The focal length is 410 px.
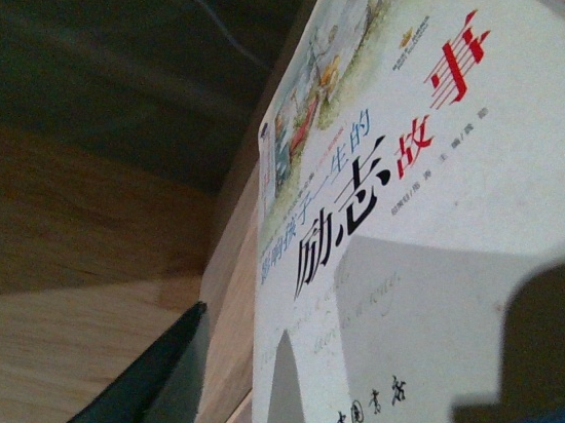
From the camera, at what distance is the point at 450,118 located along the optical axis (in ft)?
0.277

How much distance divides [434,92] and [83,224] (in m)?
0.367

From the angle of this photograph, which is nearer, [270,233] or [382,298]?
[382,298]

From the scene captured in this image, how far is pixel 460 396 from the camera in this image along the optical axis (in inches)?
2.43

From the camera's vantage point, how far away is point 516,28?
0.075 m

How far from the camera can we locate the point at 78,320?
0.309 metres

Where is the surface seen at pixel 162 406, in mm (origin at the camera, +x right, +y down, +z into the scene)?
(-19, 32, 65)

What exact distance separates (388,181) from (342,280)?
0.028 metres

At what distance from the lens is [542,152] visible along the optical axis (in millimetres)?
61

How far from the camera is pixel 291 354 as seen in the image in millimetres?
122

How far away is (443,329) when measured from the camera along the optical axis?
69 millimetres

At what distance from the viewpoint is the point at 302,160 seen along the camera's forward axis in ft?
0.539

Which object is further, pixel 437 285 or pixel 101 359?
pixel 101 359

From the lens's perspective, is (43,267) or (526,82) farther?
(43,267)

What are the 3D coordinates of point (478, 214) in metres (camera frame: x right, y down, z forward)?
(0.033, 0.000, 0.069)

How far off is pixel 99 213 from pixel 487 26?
392mm
